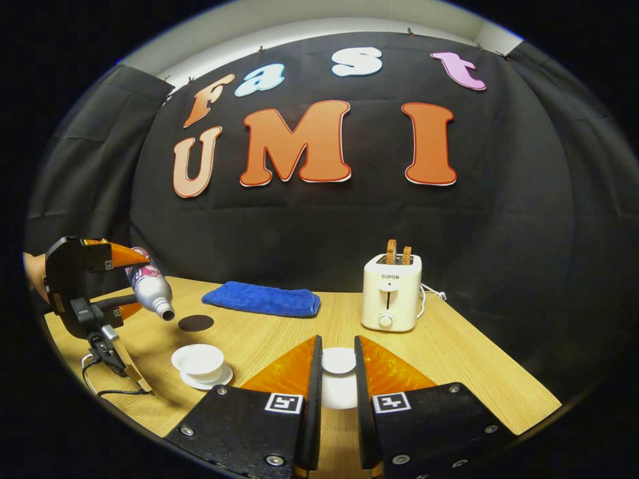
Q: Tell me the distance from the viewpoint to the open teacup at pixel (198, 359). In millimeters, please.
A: The camera is 213 mm from the open teacup at pixel (198, 359).
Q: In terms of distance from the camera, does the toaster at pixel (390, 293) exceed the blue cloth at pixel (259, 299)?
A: No.
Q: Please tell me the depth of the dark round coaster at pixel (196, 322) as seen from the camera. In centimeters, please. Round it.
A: 43 cm.
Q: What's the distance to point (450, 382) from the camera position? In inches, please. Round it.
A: It's 8 in away.
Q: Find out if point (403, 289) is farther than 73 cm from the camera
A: No.
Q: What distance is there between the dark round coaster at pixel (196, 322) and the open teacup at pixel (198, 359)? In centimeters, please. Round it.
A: About 26 cm, straight-line.
